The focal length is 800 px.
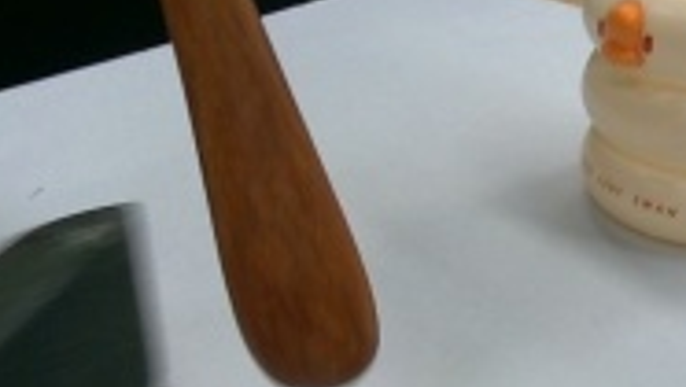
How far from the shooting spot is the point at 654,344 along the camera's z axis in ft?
0.836

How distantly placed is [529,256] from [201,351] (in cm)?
12.8

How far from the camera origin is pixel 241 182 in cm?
15.3

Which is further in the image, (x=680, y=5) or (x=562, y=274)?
(x=562, y=274)

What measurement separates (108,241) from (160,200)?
30.7cm

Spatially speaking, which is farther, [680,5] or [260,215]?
[680,5]

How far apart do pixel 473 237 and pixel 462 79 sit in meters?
0.170

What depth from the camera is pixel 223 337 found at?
0.967ft

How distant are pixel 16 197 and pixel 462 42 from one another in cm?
27.8

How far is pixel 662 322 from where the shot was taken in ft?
0.865

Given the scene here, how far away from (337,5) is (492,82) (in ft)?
0.650

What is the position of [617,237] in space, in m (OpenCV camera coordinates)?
(0.111, 0.018, 0.311)

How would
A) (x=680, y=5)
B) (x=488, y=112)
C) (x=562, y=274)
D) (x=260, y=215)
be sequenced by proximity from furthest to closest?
(x=488, y=112), (x=562, y=274), (x=680, y=5), (x=260, y=215)

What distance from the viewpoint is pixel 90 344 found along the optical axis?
0.082 m

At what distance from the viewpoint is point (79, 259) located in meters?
0.083

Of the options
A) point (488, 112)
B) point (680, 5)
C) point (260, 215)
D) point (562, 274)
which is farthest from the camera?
point (488, 112)

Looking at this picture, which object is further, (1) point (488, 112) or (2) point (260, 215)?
(1) point (488, 112)

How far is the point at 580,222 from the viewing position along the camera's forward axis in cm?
32.5

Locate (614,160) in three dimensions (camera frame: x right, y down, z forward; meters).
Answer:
(0.106, -0.013, 0.303)

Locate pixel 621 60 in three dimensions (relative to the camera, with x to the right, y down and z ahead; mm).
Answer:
(97, -46, 271)

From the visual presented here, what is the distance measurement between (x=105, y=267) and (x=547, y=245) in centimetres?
25.3

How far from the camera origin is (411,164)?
0.390 metres

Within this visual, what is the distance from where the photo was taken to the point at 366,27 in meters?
0.568
